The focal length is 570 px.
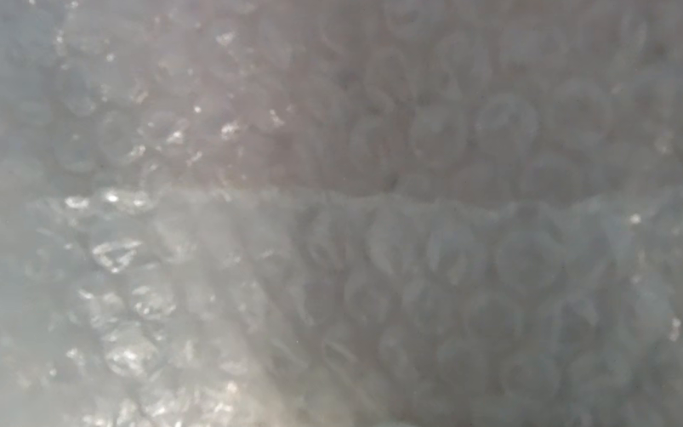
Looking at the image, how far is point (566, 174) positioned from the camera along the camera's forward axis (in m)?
0.09

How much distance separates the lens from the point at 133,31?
10.7 centimetres

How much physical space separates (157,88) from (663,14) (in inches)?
3.38

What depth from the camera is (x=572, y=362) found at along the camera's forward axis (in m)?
0.09

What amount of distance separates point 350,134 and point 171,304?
0.05 meters

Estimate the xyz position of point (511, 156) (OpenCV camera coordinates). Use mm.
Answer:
(27, -9, 88)

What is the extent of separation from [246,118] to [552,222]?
0.06 m

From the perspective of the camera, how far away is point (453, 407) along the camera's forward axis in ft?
0.34

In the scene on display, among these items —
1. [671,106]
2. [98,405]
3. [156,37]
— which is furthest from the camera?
[98,405]

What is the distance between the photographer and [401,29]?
0.09m

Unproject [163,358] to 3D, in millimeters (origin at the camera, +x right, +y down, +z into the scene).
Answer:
(-36, 27, 123)

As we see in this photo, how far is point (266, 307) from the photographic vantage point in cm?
11.1

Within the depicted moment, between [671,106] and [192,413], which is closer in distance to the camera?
[671,106]

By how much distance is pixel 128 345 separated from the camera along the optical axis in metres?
0.13

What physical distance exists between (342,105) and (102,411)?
0.08 m

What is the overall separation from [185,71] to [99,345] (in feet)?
0.20

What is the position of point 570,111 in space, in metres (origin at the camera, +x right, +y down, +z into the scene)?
(0.035, -0.015, 0.083)

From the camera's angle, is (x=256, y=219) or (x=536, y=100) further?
(x=256, y=219)

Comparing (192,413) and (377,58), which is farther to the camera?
(192,413)

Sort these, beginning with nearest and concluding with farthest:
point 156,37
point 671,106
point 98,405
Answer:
point 671,106 → point 156,37 → point 98,405

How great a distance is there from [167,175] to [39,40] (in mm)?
37

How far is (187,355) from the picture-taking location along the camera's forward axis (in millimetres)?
121

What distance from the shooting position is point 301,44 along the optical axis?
9.6 cm
